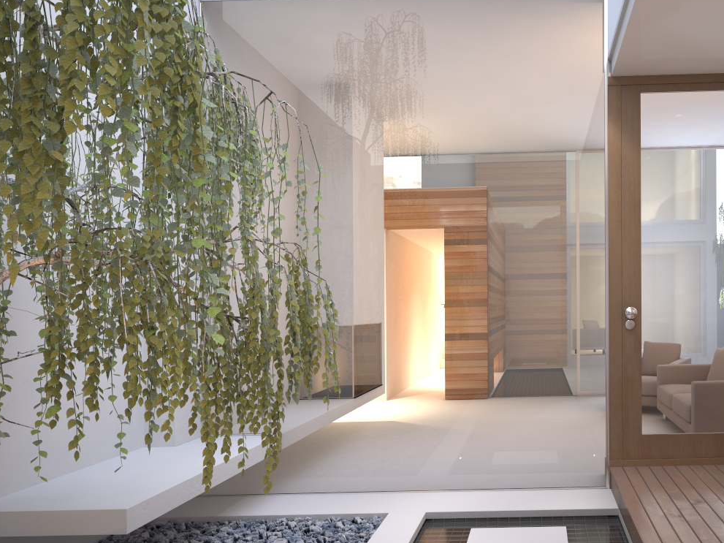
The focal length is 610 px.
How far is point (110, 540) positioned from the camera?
367 cm

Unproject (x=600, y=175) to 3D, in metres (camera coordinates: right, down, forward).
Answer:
(1.45, -0.62, 3.68)

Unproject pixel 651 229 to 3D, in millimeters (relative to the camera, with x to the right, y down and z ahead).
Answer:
(1764, -283, 3570)

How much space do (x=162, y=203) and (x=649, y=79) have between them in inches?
121

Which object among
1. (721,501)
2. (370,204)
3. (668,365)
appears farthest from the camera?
(370,204)

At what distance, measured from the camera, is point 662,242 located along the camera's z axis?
3544mm

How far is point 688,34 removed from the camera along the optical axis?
10.0ft

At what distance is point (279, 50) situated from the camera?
14.1ft

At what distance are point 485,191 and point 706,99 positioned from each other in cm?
150

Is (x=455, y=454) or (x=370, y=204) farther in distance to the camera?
(x=370, y=204)

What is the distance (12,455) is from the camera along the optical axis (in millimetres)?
3191

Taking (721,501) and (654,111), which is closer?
(721,501)

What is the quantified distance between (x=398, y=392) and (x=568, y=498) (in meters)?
1.26

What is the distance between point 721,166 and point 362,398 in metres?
2.69

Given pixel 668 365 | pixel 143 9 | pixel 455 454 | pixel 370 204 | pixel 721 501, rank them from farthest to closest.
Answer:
1. pixel 370 204
2. pixel 455 454
3. pixel 668 365
4. pixel 721 501
5. pixel 143 9

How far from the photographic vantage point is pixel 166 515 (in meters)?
3.91

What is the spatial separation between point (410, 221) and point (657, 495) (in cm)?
223

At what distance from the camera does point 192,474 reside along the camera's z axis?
324 centimetres

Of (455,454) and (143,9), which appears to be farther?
(455,454)

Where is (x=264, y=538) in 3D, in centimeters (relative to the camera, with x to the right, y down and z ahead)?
(-49, 142, 344)

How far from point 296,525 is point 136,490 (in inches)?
36.3

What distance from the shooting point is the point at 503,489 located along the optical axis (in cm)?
372

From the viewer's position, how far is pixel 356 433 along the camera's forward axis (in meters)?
4.01
